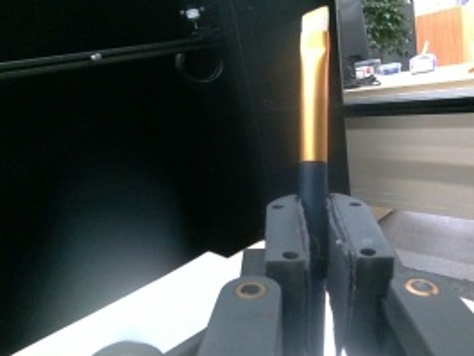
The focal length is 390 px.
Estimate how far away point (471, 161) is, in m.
1.27
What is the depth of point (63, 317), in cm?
110.5
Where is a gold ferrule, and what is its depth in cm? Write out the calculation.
Location: (313, 45)
Edges: (314, 33), (314, 160)
Apparent size = 160 − 33 = 127 px
Physical size ≈ 2.9 cm
Depth = focal length × physical size ÷ apparent size = 390 × 2.9 ÷ 127 = 8.9 cm
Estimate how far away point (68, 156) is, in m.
1.06
